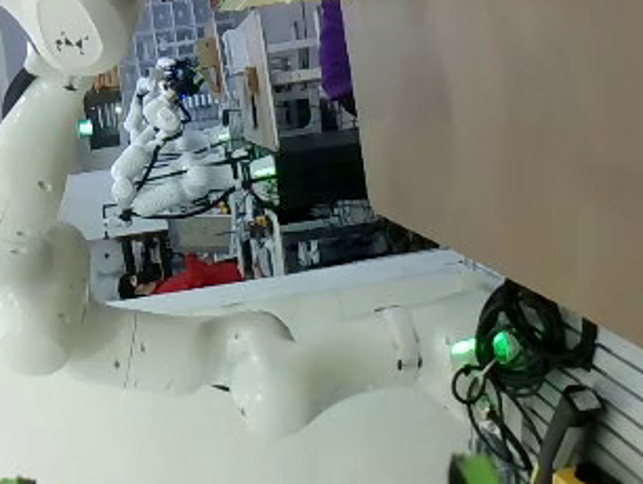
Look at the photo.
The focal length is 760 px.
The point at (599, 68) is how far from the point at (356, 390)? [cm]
I get 62.0 cm.
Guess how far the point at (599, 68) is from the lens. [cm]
Approximately 52.9 cm.
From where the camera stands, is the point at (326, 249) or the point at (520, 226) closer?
The point at (520, 226), by the look of it.
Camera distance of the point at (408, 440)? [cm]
I'd estimate 215.8 cm.
